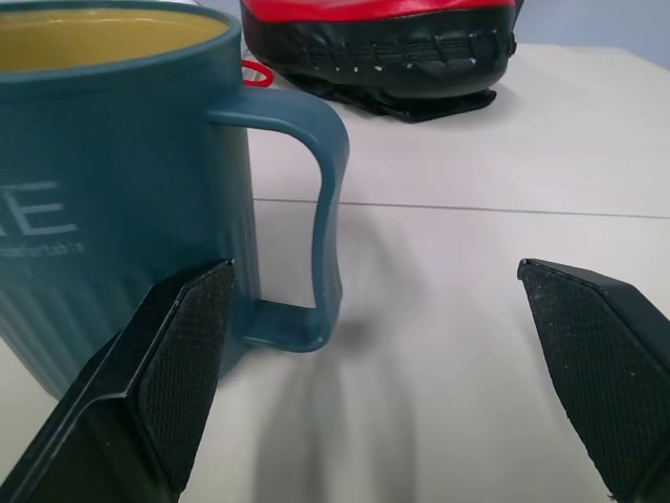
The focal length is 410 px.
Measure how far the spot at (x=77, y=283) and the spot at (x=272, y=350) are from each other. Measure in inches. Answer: 2.8 inches
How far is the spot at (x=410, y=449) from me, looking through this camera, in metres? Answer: 0.119 metres
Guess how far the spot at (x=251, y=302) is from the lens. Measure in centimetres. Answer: 13.5 centimetres
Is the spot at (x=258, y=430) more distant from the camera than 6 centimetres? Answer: Yes
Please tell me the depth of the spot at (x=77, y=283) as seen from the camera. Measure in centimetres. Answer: 8.6 centimetres
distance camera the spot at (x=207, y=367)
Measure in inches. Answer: 3.1 inches
